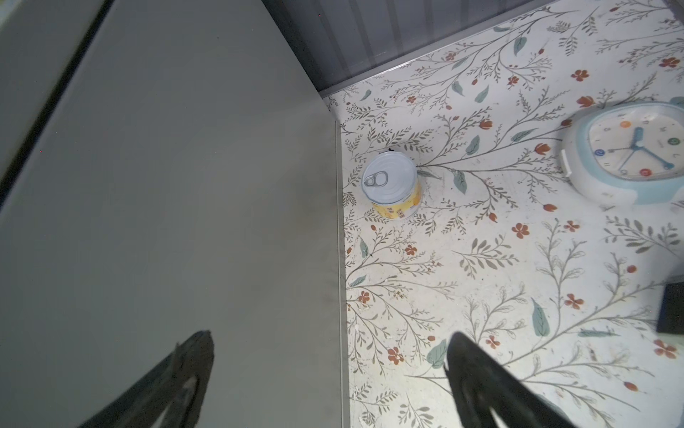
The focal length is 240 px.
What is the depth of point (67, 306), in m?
0.10
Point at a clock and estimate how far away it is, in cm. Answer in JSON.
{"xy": [613, 180], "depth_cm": 23.6}
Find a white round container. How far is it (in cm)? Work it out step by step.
Location: (390, 184)
Edges: (374, 158), (414, 212)
Apparent size = √((414 − 374)² + (212 − 158)²) = 67 px
Real size ≈ 9.2 cm
Depth = focal length × real size / apparent size = 240 × 9.2 / 67 = 33.0 cm
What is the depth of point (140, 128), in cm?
13.5
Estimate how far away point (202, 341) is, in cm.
8.7
